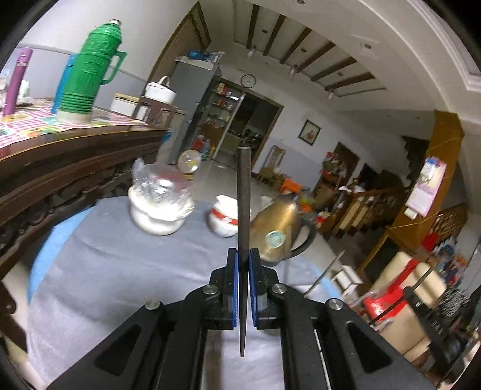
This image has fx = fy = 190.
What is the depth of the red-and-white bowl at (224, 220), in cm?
59.7
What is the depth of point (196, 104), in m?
2.42
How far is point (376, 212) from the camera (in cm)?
296.0
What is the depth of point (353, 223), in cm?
302.2
